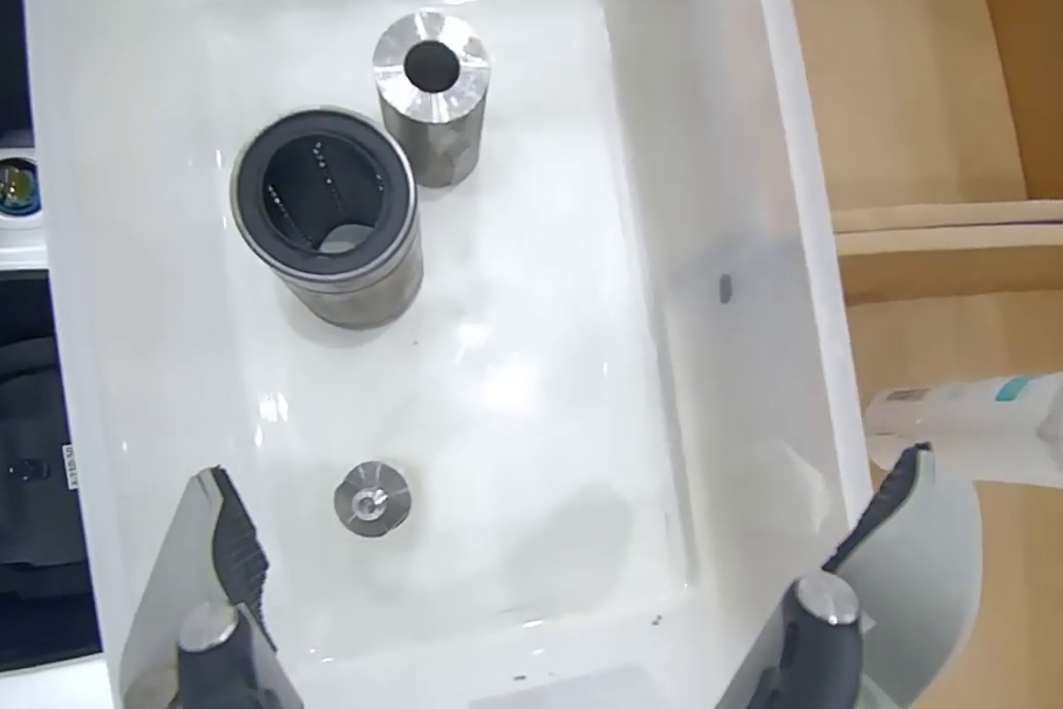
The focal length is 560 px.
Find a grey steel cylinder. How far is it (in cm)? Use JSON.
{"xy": [430, 101], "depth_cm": 18.1}
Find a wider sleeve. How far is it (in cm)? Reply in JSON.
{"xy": [325, 226], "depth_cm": 21.3}
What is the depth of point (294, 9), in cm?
22.3
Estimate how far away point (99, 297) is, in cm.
13.3
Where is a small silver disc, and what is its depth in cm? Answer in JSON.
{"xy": [375, 498], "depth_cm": 18.7}
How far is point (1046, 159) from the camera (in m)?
0.259
